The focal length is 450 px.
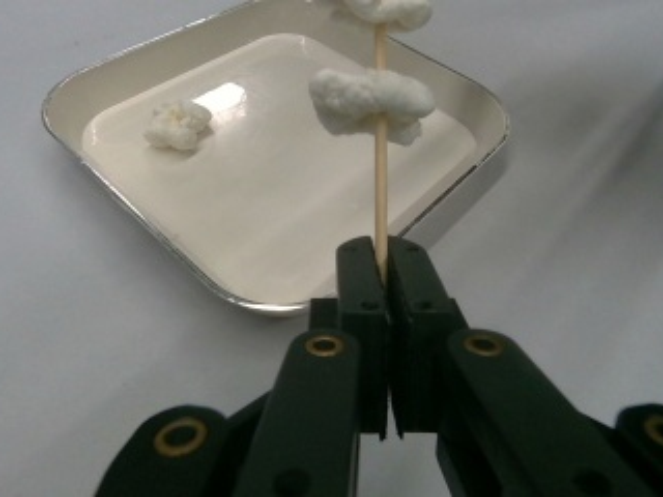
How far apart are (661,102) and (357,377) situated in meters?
0.26

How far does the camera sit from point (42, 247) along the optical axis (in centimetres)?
15.7

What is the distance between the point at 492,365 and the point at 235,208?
127 millimetres

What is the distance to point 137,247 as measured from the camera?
16.0cm

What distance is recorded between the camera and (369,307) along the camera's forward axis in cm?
8.0

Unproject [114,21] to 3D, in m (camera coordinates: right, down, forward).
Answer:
(-0.120, -0.126, 0.247)

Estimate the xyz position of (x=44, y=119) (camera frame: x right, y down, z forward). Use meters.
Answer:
(-0.108, -0.049, 0.168)

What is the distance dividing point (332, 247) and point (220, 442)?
11.2cm

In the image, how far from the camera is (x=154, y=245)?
0.16 meters

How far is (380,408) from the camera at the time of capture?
77 mm

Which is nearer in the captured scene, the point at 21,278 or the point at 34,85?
the point at 21,278

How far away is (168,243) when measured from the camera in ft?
0.46

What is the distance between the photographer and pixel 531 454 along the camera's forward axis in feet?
0.16

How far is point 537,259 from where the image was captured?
171 mm

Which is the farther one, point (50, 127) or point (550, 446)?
point (50, 127)

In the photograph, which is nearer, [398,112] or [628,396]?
[398,112]

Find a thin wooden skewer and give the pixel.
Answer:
(380,177)

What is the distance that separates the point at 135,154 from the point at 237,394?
4.36 inches
